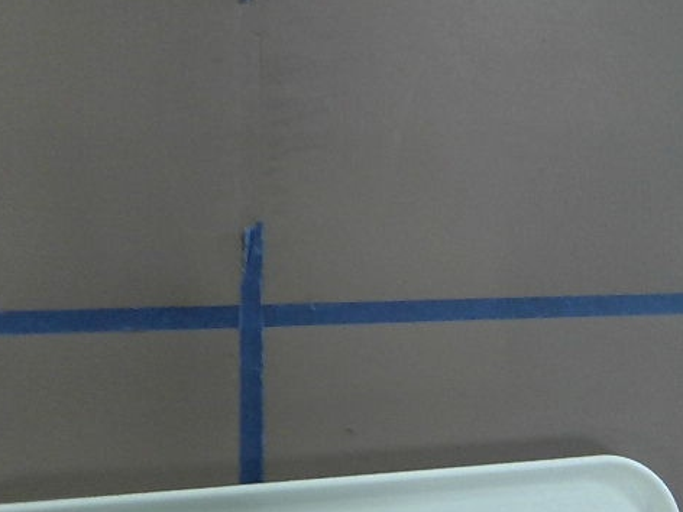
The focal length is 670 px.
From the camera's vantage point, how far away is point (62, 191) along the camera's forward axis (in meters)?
0.29

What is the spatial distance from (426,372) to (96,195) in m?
0.16

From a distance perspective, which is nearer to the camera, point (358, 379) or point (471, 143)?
point (358, 379)

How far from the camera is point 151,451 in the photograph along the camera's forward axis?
27.0 centimetres

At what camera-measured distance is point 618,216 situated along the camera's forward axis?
1.027 feet

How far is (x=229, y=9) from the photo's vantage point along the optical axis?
1.024 feet

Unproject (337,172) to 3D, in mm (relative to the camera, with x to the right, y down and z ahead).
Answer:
(-1, -37, 302)

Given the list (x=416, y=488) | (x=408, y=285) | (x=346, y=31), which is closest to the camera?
(x=416, y=488)

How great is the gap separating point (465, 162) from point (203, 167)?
0.12m

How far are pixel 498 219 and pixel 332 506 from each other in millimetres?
146

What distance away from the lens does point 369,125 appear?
30.8cm

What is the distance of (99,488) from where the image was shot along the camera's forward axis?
0.871 feet

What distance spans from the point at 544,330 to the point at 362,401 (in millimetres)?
89

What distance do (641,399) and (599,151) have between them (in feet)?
0.39

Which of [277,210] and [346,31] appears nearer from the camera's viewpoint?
[277,210]

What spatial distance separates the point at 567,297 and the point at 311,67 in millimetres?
157

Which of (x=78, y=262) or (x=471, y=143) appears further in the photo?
(x=471, y=143)

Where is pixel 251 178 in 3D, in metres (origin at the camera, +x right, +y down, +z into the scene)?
(-0.039, -0.034, 0.297)

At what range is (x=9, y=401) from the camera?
26.9cm

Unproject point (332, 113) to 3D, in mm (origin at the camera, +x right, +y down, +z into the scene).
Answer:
(-4, -64, 308)

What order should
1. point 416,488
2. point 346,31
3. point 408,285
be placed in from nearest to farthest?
point 416,488, point 408,285, point 346,31

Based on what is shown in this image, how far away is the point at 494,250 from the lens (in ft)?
0.99

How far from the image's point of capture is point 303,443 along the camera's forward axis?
277 mm
